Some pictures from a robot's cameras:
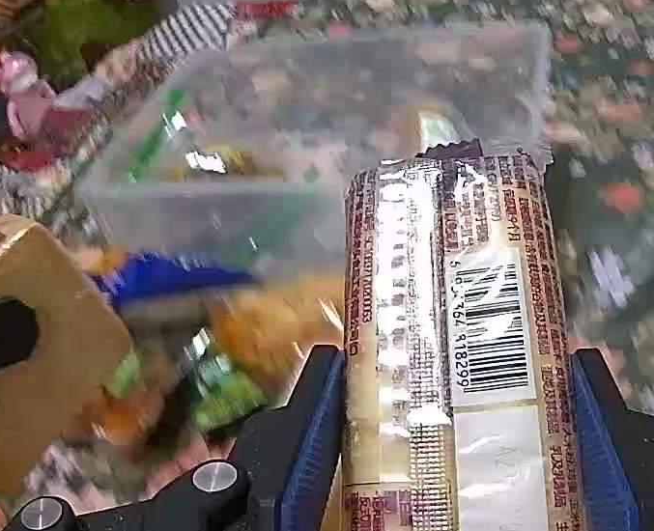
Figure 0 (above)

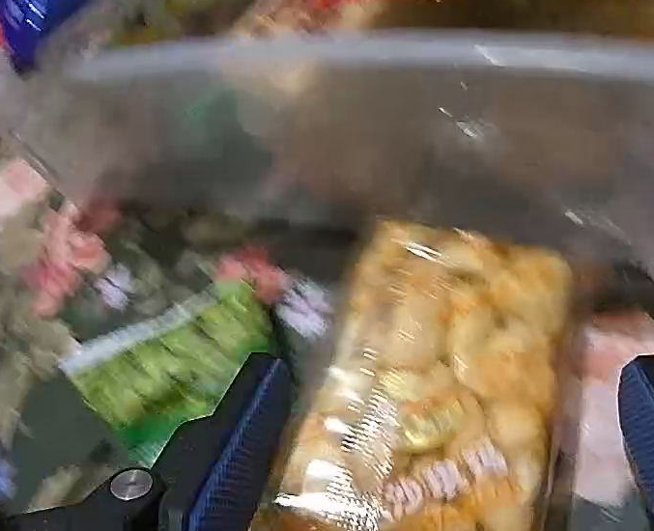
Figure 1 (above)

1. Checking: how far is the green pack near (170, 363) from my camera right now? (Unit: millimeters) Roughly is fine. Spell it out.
One hundred forty-seven millimetres
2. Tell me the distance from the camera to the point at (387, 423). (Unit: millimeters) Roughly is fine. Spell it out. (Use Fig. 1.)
One hundred eight millimetres
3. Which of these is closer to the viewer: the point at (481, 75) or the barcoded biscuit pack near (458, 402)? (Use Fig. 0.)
The barcoded biscuit pack near (458, 402)
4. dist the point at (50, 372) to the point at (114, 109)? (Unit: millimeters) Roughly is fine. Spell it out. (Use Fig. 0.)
One thousand fifty-nine millimetres
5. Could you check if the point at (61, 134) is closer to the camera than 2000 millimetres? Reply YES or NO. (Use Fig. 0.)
YES
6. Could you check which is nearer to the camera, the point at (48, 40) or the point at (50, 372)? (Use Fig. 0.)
The point at (50, 372)
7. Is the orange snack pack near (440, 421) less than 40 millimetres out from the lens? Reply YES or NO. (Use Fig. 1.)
NO
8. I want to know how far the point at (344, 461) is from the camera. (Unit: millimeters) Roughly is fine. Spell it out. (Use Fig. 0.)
One hundred four millimetres
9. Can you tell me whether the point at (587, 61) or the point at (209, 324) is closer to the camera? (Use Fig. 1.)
The point at (587, 61)
